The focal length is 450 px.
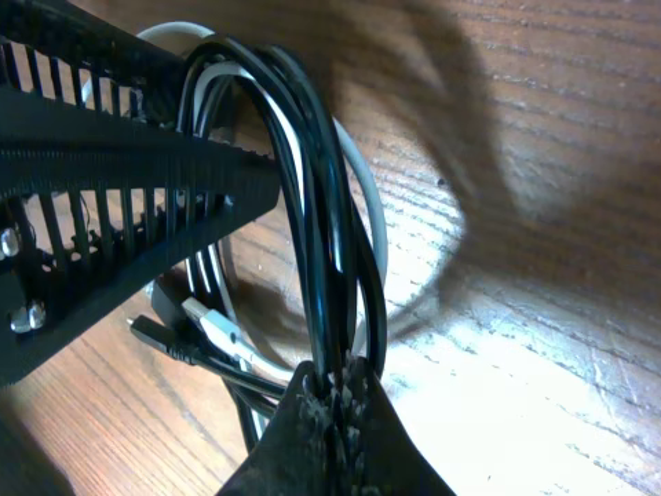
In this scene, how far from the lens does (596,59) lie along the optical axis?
9.1 centimetres

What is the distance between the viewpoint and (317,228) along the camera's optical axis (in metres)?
0.088

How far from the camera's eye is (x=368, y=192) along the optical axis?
0.113 m

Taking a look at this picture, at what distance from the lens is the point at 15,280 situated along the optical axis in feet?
0.241

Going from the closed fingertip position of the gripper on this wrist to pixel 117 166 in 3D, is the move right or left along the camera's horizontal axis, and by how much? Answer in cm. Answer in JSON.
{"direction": "left", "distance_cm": 3.7}

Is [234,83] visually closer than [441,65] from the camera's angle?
No

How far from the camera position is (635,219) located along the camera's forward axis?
0.307 ft

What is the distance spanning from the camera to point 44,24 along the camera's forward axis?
0.103m

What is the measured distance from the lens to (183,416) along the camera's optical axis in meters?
0.198

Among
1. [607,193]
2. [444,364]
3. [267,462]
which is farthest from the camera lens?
[444,364]

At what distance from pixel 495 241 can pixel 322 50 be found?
0.231 ft

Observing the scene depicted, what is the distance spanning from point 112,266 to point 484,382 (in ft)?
0.314

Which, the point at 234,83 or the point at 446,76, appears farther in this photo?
the point at 234,83

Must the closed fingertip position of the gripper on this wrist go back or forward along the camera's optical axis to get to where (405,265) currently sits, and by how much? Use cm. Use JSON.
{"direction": "forward", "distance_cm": 2.9}

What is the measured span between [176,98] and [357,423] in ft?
0.350

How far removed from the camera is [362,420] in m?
0.070

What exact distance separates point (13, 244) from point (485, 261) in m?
0.099

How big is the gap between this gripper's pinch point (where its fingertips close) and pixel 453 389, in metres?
0.046

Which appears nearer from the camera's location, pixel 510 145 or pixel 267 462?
pixel 267 462

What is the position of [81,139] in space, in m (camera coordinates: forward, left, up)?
(0.074, 0.042, 0.018)

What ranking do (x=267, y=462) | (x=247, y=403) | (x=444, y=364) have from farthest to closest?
1. (x=247, y=403)
2. (x=444, y=364)
3. (x=267, y=462)

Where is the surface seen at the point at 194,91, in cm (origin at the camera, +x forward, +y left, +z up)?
(12.7, 3.9, 4.5)

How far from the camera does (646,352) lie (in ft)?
0.318

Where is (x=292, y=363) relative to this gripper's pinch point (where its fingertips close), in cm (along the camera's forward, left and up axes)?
(6.0, 1.2, -0.5)

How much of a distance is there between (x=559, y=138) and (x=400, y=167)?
3.8 cm

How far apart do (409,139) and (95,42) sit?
0.273 feet

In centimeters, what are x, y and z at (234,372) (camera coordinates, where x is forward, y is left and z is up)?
(15.0, 3.2, -4.2)
